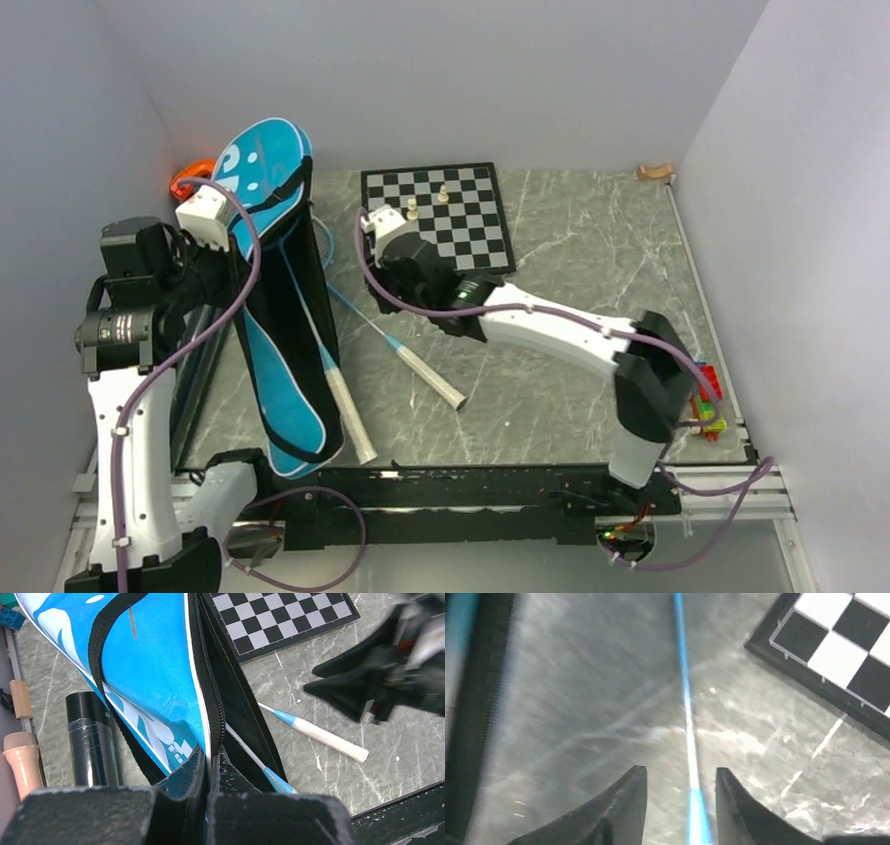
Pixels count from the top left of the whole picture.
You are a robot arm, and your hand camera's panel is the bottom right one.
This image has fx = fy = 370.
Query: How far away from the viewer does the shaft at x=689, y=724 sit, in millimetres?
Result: 323 millimetres.
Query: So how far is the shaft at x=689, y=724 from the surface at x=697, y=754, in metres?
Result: 0.027 metres.
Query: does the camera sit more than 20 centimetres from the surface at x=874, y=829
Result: Yes.
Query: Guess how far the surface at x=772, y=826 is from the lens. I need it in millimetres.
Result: 84 millimetres.
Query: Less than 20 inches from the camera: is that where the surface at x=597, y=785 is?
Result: Yes.
